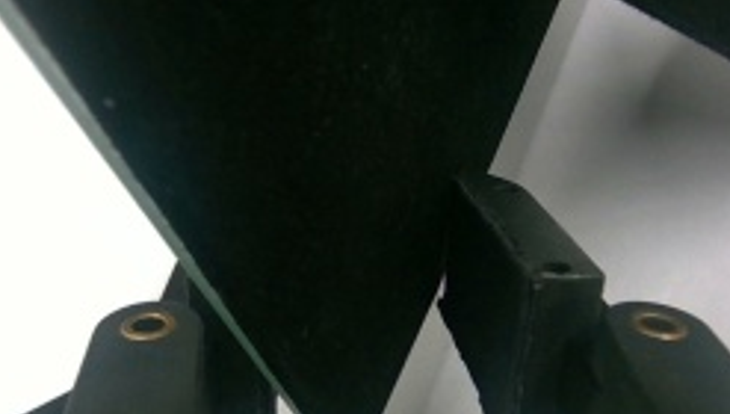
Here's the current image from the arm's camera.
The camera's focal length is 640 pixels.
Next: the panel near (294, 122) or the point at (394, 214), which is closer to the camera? the panel near (294, 122)
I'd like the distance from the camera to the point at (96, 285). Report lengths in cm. around 15.5 cm
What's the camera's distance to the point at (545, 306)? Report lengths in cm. around 7.3 cm
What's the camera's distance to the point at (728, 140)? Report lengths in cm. around 15.7 cm
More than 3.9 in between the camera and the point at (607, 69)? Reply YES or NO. YES
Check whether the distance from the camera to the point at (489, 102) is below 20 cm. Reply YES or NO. YES
